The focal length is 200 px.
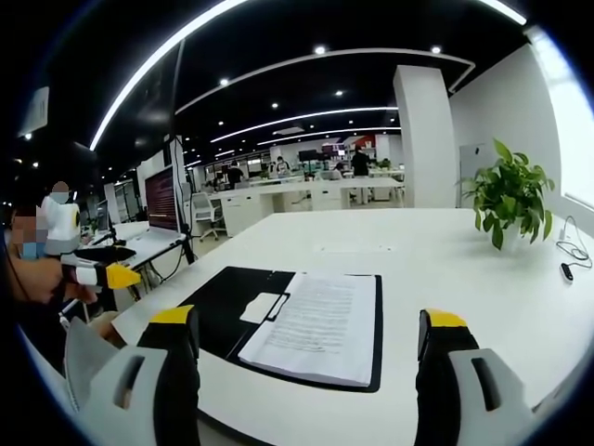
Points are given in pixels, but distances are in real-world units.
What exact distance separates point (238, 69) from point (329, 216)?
9.960 ft

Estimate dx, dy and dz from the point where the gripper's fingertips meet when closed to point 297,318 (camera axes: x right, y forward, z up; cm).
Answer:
(-1.8, 23.0, -11.6)

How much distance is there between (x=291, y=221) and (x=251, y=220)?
75.34 inches

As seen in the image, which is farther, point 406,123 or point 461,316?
point 406,123

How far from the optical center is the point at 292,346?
0.286m

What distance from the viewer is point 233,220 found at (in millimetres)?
2962

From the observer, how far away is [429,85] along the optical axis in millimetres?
1853

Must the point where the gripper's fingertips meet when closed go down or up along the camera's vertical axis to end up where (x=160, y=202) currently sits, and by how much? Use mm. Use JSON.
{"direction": "up", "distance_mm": 159}

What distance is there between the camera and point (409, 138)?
2333 millimetres

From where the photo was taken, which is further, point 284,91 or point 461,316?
point 284,91

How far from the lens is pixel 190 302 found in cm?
43.5

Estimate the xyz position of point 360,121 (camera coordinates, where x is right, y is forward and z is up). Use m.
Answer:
(1.740, 5.276, 3.301)

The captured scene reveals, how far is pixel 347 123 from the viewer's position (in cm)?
534.4

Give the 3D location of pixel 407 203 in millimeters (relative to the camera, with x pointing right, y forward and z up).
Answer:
(1661, 2827, 395)

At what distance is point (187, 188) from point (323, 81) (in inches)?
141.02

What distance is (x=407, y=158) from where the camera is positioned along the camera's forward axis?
259.3cm

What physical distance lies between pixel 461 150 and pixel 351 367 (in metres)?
3.854

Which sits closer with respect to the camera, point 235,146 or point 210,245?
point 210,245

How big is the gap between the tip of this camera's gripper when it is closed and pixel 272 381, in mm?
207

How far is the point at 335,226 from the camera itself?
0.918 meters

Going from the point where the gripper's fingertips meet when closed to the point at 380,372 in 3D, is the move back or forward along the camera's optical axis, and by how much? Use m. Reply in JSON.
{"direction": "forward", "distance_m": 0.093}

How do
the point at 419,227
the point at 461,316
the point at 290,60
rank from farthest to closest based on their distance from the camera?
the point at 290,60, the point at 419,227, the point at 461,316

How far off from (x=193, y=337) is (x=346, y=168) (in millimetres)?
5348

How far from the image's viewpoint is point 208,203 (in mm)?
3099

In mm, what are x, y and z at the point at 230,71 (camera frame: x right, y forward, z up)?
(-1226, 2304, 2596)

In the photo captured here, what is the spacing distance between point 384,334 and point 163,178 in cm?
78.6

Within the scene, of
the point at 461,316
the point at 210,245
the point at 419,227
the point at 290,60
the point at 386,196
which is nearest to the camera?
the point at 461,316
